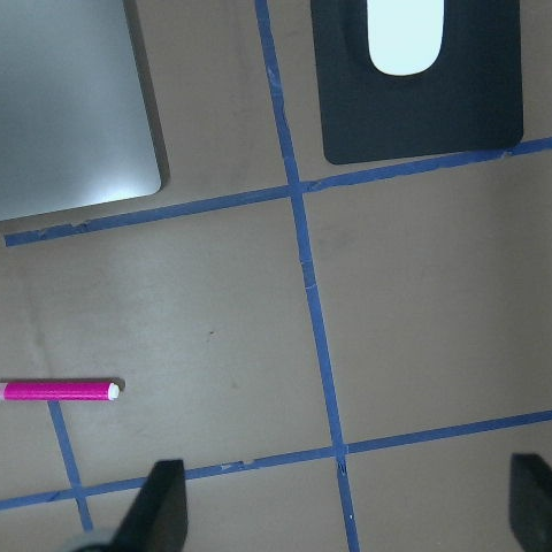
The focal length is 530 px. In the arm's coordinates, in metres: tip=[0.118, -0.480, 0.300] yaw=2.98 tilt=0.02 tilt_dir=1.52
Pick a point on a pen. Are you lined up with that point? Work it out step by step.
Pen: pixel (41, 391)
Spot straight below the gripper: (318, 296)
Error right in the picture ≈ -0.244 m
Error up in the picture ≈ -0.077 m
Picture right, in the arm's axes = (cos(yaw), sin(yaw)) = (cos(2.98), sin(2.98)) = (-0.987, 0.161)
Picture up, in the arm's axes = (-sin(yaw), cos(yaw)) = (-0.161, -0.987)
Move = error right × picture right + error up × picture up = -0.244 × (-0.987, 0.161) + (-0.077) × (-0.161, -0.987) = (0.253, 0.037) m
Goal = tip + move = (0.118, -0.480) + (0.253, 0.037) = (0.371, -0.443) m
Length of the move = √(0.253² + 0.037²) = 0.256 m
Lined up (within 0.02 m)? 0.256 ≥ 0.02, so no
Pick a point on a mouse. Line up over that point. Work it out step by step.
Mouse: pixel (404, 31)
Spot straight below the gripper: (318, 296)
Error right in the picture ≈ 0.069 m
Error up in the picture ≈ 0.210 m
Picture right, in the arm's axes = (cos(yaw), sin(yaw)) = (cos(2.98), sin(2.98)) = (-0.987, 0.161)
Picture up, in the arm's axes = (-sin(yaw), cos(yaw)) = (-0.161, -0.987)
Move = error right × picture right + error up × picture up = 0.069 × (-0.987, 0.161) + 0.210 × (-0.161, -0.987) = (-0.102, -0.196) m
Goal = tip + move = (0.118, -0.480) + (-0.102, -0.196) = (0.016, -0.676) m
Length of the move = √((-0.102)² + (-0.196)²) = 0.221 m
Already lined up (within 0.02 m)? 0.221 ≥ 0.02, so no
